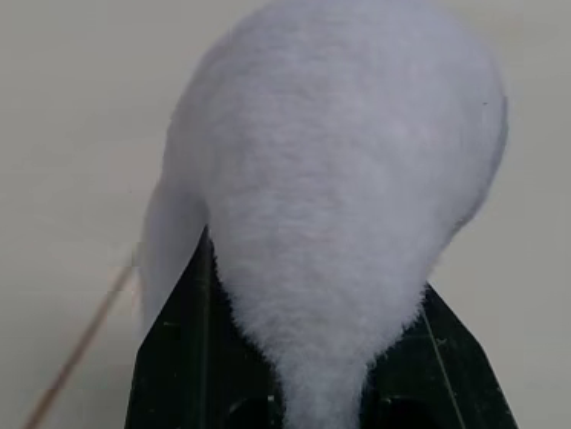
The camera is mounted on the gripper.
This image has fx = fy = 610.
Where along the depth axis is point [383, 46], counting from the camera? Reply in plain English.
Around 0.072 m.
camera to point [208, 256] distance pls
Reply in plain English.
Looks like 0.072 m.
How far from point [383, 46] is point [441, 88]? Reply in plain English.
Straight line: 0.009 m.
Q: distance between point [449, 357] and point [371, 288]? Reply in plain English.
It's about 0.012 m.
depth from camera for point [441, 88]
Reply in plain English.
0.074 m.
